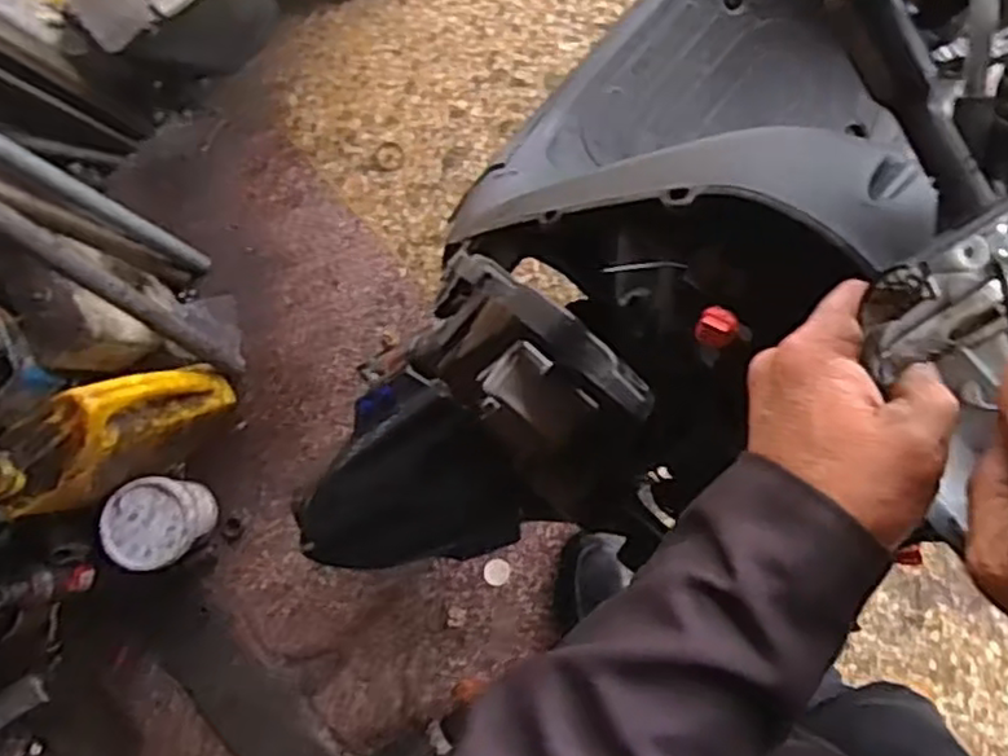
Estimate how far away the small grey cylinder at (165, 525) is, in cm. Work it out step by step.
Opposite edges: (97, 522), (218, 522)
Physical size ≈ 16.8 cm
Apparent size = 218 - 97 = 121 px
Focal length ≈ 840 px
Depth = focal length × physical size / apparent size = 840 × 16.8 / 121 = 116.6 cm
